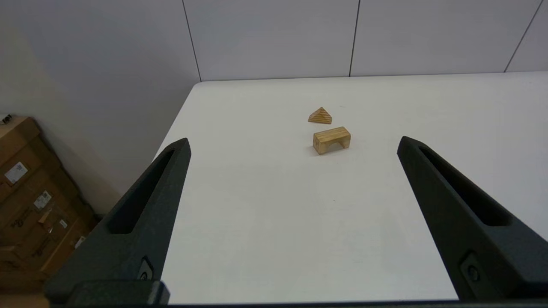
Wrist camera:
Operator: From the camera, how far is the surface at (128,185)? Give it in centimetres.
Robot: 106.5
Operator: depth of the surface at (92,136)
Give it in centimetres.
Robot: 90.9
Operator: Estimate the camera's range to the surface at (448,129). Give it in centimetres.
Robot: 54.0
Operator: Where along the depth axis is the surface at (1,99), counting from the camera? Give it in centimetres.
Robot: 83.3
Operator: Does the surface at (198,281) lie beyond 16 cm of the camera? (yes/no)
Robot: yes
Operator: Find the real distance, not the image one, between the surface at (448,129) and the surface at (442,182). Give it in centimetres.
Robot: 53.3
